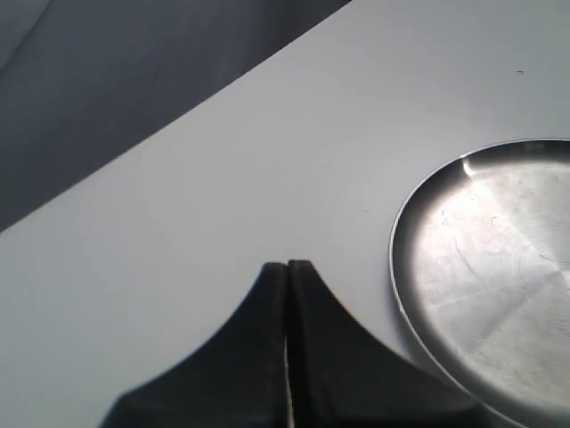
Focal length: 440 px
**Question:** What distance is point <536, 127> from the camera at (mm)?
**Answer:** around 445 millimetres

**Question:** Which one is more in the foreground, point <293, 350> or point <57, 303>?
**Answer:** point <293, 350>

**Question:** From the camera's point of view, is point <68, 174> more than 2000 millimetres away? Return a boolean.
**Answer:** false

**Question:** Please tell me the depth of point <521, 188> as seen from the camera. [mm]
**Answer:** around 400 millimetres

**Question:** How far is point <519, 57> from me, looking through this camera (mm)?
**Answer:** around 517 millimetres

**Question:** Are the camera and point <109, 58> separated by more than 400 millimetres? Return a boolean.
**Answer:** true

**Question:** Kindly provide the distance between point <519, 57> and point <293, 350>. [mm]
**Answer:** around 535 millimetres

